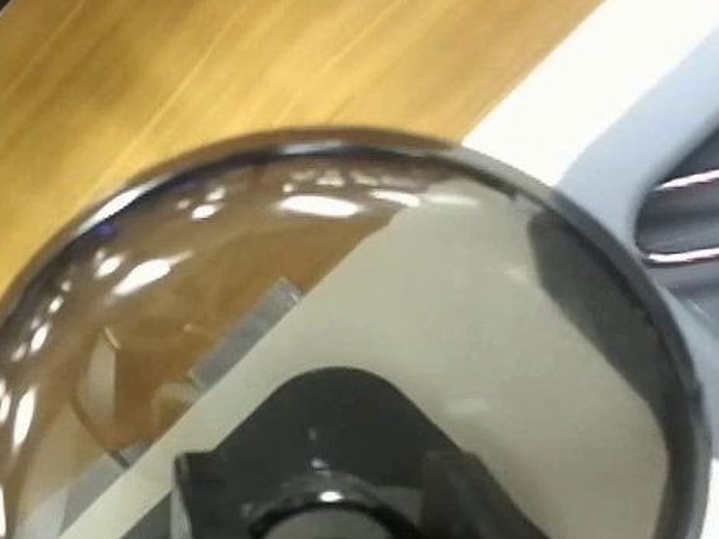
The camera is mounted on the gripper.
Which is nearer to the camera, would you say: the surface at column 219, row 61 or the surface at column 381, row 408? Tell me briefly. The surface at column 381, row 408, I think.
Which object lies further away from the lens, the surface at column 481, row 426 or the surface at column 348, row 35? Tell me briefly. Probably the surface at column 348, row 35.
Estimate how far from the lens the black lid seen at column 506, row 278 is. Tell me briefly. 7.6 inches from the camera.
How much is the distance from the black lid seen at column 506, row 278 to the surface at column 418, row 471? Tell me briefly. About 1.4 inches apart.
Say the depth of the surface at column 214, row 301. Tell me briefly. Somewhere near 7.4 inches.
Is the gap between the camera and the surface at column 418, row 471 smaller than 10 inches? yes
Next, the distance between the surface at column 381, row 408 and the surface at column 348, row 35. Tell me briefly. I get 23.1 inches.
Measure how far the surface at column 214, row 301 and the surface at column 347, row 232 are from each other. Tell me briefly. Close to 1.0 inches.
